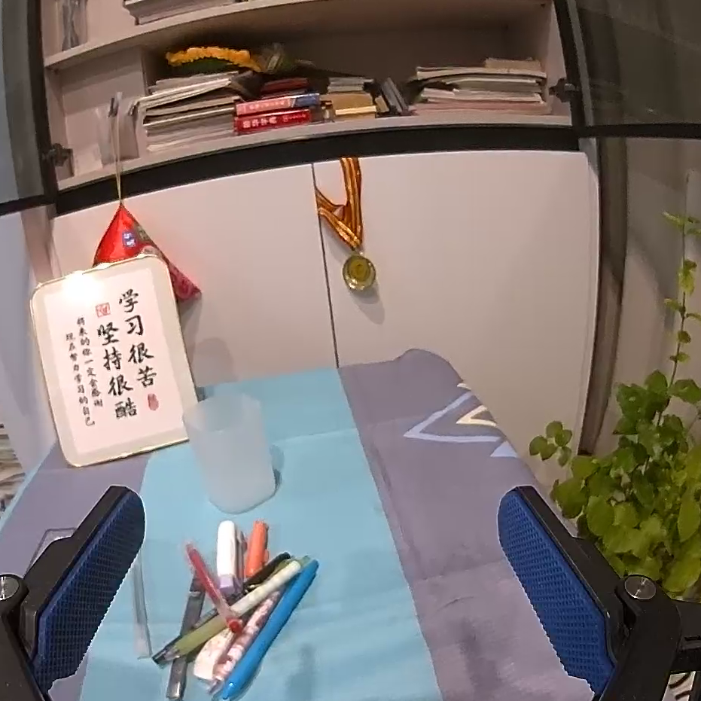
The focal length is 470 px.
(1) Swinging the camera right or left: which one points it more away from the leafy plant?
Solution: left
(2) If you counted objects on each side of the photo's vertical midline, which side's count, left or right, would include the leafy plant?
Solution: right
